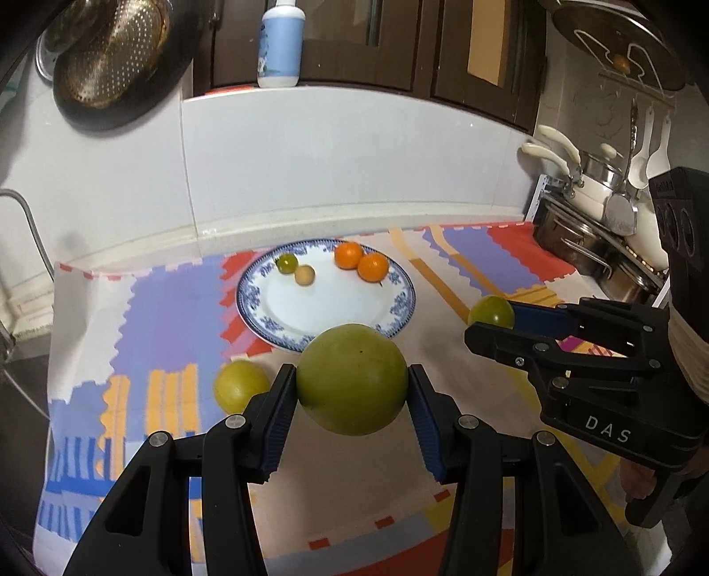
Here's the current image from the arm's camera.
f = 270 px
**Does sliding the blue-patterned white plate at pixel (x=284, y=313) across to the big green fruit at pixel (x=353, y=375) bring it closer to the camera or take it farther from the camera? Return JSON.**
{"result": "closer"}

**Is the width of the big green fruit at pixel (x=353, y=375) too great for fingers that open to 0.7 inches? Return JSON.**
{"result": true}

